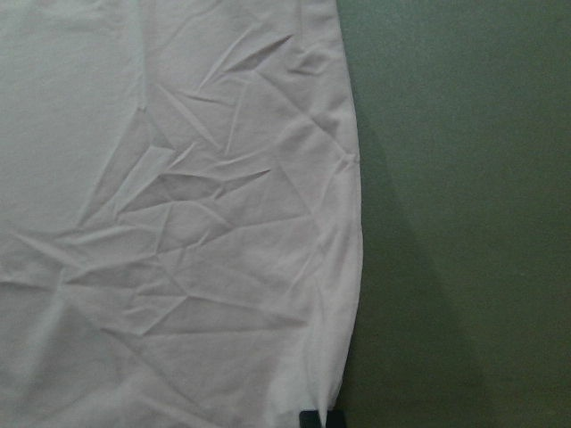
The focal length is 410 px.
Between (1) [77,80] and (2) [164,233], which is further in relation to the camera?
(1) [77,80]

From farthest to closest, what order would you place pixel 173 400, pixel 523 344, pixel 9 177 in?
pixel 9 177 → pixel 173 400 → pixel 523 344

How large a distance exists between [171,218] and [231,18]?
118mm

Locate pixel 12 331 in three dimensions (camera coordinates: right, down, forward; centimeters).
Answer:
(-15.1, 6.5, 22.6)

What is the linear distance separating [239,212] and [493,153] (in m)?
0.13

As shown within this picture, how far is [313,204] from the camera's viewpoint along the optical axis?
0.688ft

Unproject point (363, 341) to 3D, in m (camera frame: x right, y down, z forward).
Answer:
(0.037, 0.062, 0.197)

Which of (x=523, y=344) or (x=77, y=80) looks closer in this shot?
(x=523, y=344)

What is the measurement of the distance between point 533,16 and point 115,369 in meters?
0.28

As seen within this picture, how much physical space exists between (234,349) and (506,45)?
20.5 cm

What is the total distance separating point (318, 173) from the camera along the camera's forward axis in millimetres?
212

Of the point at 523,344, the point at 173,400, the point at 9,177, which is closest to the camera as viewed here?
the point at 523,344

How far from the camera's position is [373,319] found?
0.20 m

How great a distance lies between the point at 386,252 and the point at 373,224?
0.01 m

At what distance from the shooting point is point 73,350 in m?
0.22

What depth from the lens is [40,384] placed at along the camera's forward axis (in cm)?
21.9

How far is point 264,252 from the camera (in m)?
0.21

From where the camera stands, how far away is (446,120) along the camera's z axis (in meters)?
0.21

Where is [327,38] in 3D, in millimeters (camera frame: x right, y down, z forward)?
(22, -94, 222)

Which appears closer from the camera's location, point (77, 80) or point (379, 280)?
point (379, 280)

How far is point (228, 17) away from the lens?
234 mm

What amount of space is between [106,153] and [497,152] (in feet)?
0.68

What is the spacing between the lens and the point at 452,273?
0.639ft
